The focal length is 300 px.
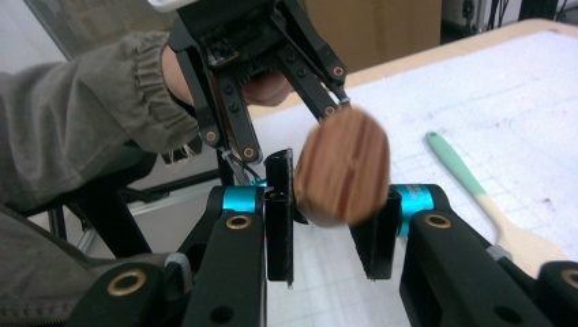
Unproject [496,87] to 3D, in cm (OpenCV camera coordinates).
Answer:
(27.4, -9.9, 38.8)

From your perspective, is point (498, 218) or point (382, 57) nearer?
point (498, 218)

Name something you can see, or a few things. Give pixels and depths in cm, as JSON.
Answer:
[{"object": "wooden handle", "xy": [342, 166], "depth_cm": 9.1}]

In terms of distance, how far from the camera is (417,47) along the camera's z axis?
69.49 inches

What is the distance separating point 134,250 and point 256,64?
0.464 m

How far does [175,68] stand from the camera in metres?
0.237

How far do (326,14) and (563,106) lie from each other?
1529 millimetres

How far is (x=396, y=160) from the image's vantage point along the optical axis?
0.331 meters

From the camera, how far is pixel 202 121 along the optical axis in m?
0.167

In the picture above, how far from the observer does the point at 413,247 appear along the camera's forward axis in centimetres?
6.6

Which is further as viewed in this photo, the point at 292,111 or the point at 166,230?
the point at 166,230

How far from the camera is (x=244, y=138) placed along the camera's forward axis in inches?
6.43

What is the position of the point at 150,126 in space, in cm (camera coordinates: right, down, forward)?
(-12.5, -3.3, 26.6)

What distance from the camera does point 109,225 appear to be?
465 millimetres

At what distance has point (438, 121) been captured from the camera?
36.5cm

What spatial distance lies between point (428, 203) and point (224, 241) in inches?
1.95

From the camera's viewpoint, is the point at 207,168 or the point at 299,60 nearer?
the point at 299,60

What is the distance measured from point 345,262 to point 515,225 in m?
0.138
